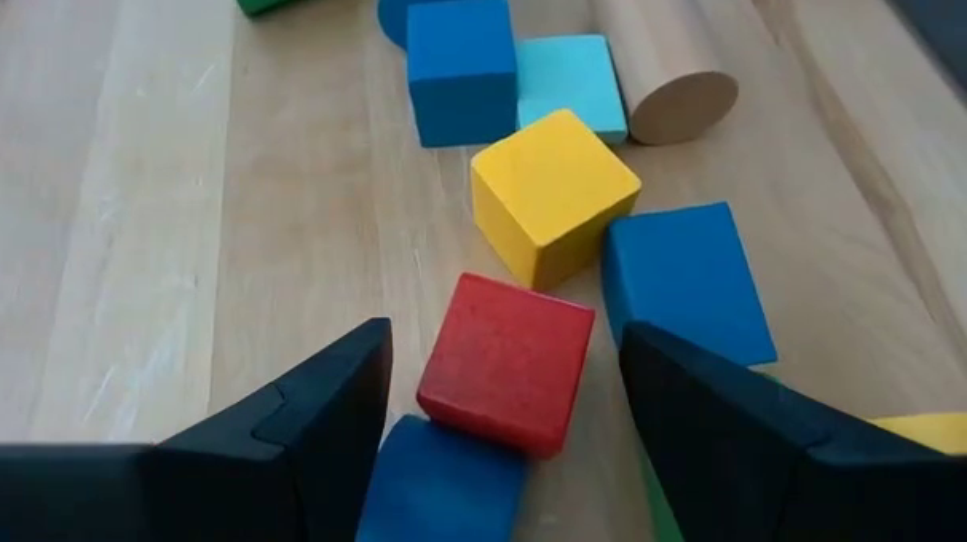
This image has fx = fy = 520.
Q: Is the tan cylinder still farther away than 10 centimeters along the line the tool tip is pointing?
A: nope
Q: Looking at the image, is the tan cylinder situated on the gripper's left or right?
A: right
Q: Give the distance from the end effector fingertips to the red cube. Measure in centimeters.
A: ~0.6 centimeters
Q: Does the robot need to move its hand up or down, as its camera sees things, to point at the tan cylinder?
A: up
